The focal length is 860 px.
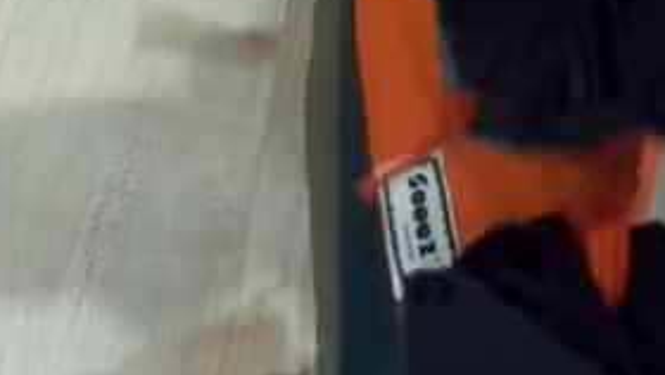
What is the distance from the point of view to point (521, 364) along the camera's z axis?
0.14 m

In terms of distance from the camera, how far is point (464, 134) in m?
0.20

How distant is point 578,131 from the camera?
0.14 m

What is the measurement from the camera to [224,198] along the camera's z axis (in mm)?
264

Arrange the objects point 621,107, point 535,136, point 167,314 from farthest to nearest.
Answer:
point 167,314 > point 535,136 > point 621,107

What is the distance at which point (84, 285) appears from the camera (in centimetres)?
24.1

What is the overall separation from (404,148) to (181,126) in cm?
8.3

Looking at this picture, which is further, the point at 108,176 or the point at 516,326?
the point at 108,176

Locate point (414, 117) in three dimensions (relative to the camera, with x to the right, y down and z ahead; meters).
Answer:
(0.021, -0.018, 0.220)

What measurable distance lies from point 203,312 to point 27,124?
76 millimetres

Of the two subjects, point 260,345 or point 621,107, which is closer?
point 621,107

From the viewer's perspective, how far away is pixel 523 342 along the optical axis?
14.1 centimetres

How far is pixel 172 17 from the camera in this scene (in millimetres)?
288

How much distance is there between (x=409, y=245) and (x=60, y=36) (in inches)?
5.37

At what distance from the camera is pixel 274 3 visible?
0.30 m

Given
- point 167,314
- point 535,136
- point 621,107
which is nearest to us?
point 621,107

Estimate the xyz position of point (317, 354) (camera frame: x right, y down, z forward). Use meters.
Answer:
(-0.004, 0.048, 0.251)

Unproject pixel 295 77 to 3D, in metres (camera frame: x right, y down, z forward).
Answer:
(-0.012, -0.037, 0.291)

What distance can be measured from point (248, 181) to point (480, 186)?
0.10 m

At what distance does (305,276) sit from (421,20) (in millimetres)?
85

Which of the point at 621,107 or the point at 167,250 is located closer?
the point at 621,107

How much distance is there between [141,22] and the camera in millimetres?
283

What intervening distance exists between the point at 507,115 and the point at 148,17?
0.16m
